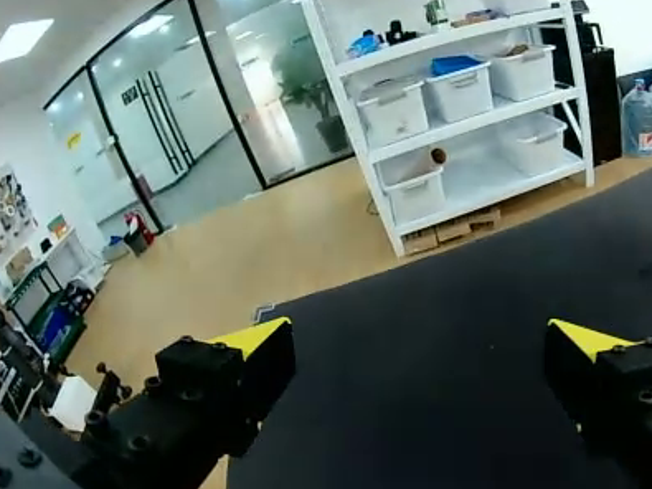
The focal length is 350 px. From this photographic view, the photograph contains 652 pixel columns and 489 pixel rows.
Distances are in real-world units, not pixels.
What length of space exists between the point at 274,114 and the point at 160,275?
1.783 m

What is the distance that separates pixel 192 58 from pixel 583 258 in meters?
3.412

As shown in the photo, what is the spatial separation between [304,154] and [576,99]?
2500 mm

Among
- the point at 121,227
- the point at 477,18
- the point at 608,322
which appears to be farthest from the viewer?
the point at 121,227

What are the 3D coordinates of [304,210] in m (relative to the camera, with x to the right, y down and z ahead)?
(-0.169, -0.257, 2.696)

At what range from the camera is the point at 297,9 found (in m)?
2.502

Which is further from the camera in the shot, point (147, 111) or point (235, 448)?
point (147, 111)

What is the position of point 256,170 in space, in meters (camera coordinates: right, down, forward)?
(-0.712, -0.705, 3.392)

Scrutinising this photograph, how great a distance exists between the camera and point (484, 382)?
0.301 meters

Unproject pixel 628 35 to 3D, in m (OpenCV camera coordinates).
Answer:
(1.860, -1.322, 1.275)

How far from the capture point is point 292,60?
9.131ft

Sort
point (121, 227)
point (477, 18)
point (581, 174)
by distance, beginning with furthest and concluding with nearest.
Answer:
point (121, 227) > point (581, 174) > point (477, 18)

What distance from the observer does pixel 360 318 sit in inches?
18.01

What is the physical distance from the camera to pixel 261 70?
2.850m

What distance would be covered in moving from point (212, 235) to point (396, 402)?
2974 mm

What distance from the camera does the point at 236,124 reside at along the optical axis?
313.4 centimetres

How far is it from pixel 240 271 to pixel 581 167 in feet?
7.175

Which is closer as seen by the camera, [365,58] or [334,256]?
[365,58]

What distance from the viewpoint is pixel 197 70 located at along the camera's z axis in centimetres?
285.9

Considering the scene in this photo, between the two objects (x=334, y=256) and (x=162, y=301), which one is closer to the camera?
(x=334, y=256)

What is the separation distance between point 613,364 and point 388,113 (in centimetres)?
146.7

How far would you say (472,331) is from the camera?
0.356m

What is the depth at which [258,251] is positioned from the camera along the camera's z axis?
8.047ft
